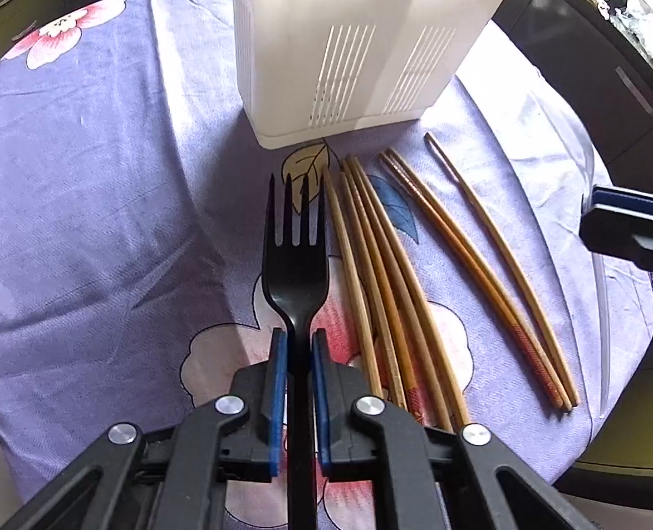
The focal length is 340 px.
(1) Between the point at 500,229 and the black plastic fork at pixel 295,276, what's closest to the camera?
Solution: black plastic fork at pixel 295,276
(2) Is the distance from the camera to the purple flowered tablecloth at pixel 106,226 greater than the distance to the white slotted utensil holder at pixel 356,36?
Solution: yep
(3) What's the range from the camera to the point at 371,209? Answer in inches. Round it. Digits only.
Solution: 8
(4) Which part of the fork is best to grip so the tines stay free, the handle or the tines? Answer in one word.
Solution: Handle
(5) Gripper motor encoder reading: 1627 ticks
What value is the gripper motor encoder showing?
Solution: The gripper motor encoder is showing 1627 ticks.
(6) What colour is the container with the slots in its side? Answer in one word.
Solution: White
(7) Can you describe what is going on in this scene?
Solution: A robot gripper is positioned around a dark fork over a table covered with a flowered cloth. Several wooden chopsticks lie beside the fork, and a pale slotted container stands behind them.
